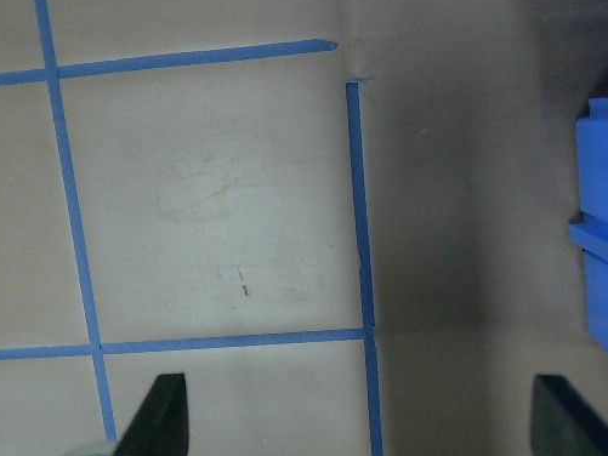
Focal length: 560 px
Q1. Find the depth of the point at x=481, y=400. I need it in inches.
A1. 18.9 inches

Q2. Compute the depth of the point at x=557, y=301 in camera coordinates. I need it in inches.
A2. 18.0 inches

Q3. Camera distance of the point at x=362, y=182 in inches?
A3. 17.6 inches

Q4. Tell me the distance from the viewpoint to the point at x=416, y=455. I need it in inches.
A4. 19.5 inches

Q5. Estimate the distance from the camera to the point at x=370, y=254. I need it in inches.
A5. 18.1 inches

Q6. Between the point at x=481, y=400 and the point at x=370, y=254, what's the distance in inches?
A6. 6.2 inches

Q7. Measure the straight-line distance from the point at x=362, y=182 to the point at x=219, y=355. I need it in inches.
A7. 7.6 inches

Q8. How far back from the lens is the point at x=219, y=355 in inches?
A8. 19.2 inches

